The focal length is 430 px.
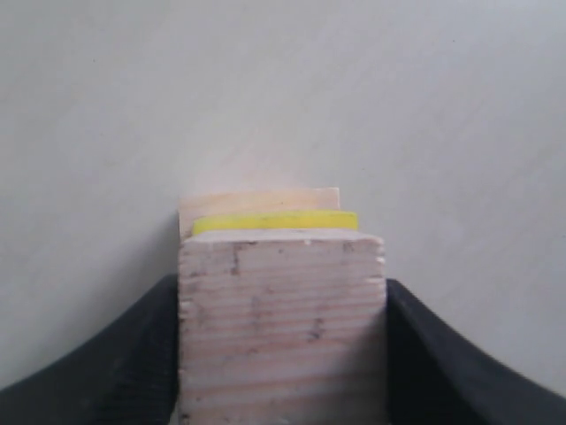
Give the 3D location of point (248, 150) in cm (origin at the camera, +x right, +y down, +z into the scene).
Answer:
(-2.3, -2.8, 29.3)

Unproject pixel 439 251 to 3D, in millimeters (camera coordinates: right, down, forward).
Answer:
(112, 42, 310)

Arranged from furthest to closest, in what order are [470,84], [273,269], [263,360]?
1. [470,84]
2. [273,269]
3. [263,360]

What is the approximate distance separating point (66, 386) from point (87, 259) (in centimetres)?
22.9

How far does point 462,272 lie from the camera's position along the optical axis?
312mm

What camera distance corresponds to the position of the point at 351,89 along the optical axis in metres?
0.303

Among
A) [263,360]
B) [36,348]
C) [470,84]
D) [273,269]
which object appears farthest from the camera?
[470,84]

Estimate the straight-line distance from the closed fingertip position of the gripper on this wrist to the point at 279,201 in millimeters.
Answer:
97

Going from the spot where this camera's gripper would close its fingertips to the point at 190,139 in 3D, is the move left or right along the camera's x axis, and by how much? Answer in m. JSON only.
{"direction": "left", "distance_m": 0.062}

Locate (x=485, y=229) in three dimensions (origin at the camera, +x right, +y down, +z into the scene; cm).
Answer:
(14.6, 2.6, 31.5)

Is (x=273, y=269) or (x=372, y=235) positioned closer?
(x=273, y=269)

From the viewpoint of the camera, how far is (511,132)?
31.8 cm

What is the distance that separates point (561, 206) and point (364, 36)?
190mm

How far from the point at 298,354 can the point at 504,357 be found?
0.298m

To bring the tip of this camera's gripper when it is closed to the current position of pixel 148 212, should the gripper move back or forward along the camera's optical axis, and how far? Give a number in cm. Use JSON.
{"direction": "forward", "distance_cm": 16.4}

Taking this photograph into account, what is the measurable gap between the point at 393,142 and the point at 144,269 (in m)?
0.189

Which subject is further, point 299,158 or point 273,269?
point 299,158

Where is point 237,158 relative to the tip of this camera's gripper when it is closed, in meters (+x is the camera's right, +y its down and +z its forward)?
(-0.031, -0.055, 0.172)

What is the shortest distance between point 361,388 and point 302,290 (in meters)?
0.036

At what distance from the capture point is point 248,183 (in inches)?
11.52

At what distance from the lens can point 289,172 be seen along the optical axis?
0.973 ft

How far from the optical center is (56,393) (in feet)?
0.217

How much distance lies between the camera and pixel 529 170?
0.320 meters

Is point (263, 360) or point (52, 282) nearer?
point (263, 360)

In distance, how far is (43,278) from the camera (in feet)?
0.901

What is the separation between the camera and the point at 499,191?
31.7 cm

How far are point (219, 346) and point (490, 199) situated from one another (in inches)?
10.80
